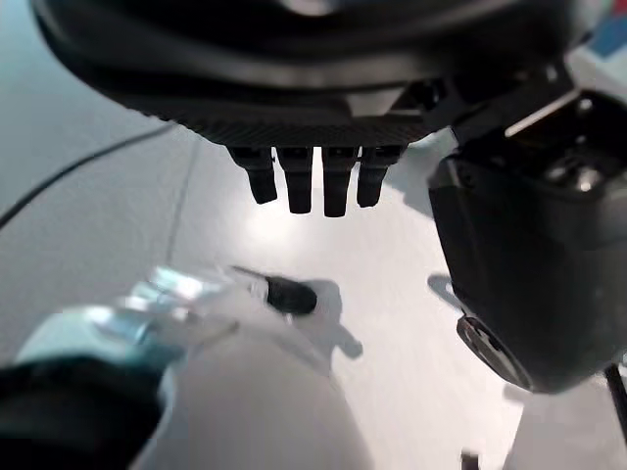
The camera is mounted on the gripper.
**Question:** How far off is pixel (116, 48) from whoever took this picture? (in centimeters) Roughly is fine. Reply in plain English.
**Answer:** Relative to the camera, pixel (116, 48) sits at a depth of 5 cm.

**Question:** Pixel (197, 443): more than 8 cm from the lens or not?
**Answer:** yep

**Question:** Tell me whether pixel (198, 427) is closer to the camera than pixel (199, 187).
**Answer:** yep

